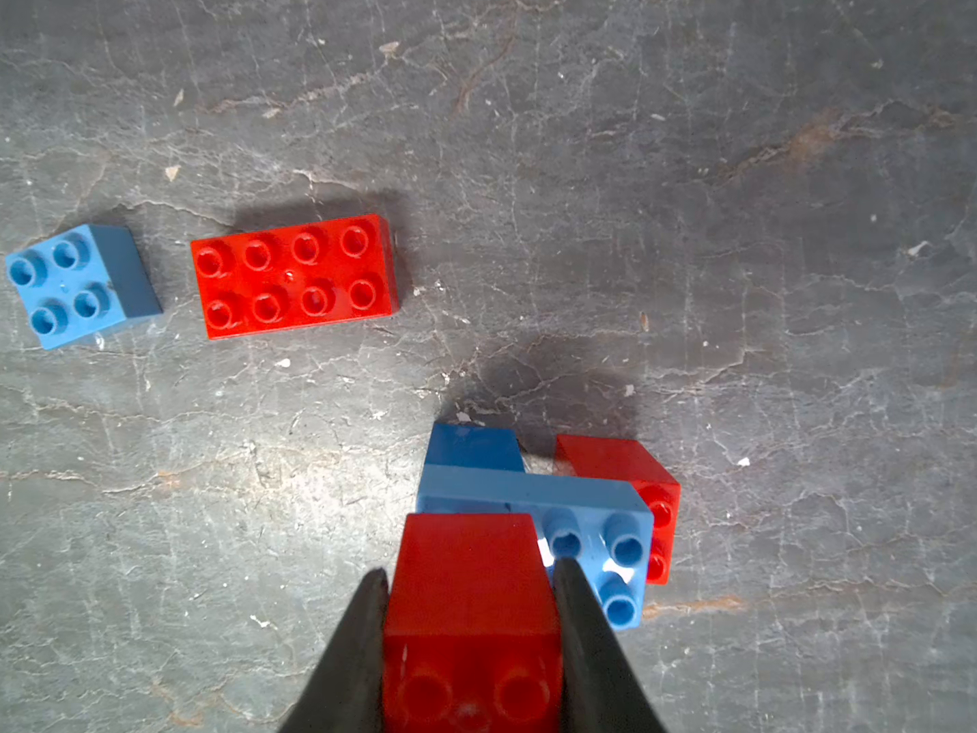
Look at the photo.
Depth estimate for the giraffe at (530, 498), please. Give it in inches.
approx. 5.0 in
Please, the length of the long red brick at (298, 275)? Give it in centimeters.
approx. 6.6 cm
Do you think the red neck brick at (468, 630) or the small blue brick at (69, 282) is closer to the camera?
the red neck brick
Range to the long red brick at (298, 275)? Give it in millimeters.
approx. 154 mm
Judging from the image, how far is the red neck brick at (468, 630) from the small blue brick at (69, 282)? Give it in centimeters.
approx. 17.0 cm
